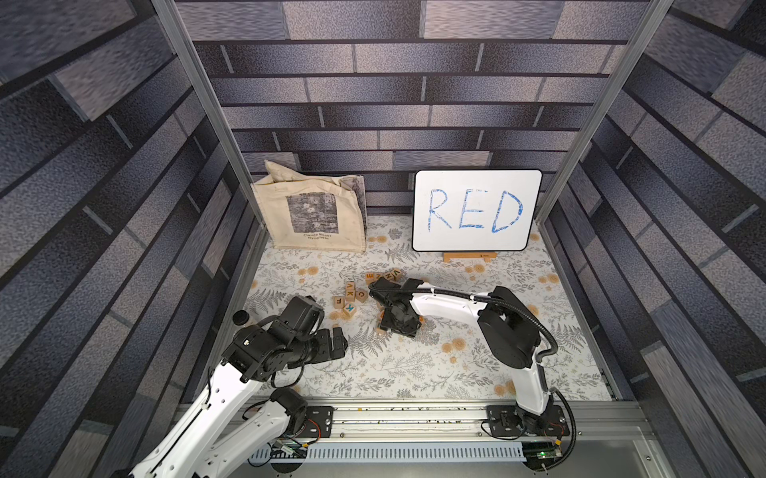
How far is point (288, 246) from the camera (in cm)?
112.3
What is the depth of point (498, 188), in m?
0.957
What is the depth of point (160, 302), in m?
0.709
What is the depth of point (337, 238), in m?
1.088
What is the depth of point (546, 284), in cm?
102.8
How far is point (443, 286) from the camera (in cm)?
102.0
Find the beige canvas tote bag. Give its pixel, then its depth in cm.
(320, 213), 102.2 cm
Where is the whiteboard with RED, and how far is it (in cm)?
(455, 210), 98.3 cm
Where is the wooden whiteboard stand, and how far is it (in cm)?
(447, 256), 106.8 cm
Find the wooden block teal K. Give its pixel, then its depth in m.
(349, 309), 0.932 m
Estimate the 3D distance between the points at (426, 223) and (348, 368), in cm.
52.7
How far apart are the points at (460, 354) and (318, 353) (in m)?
0.458
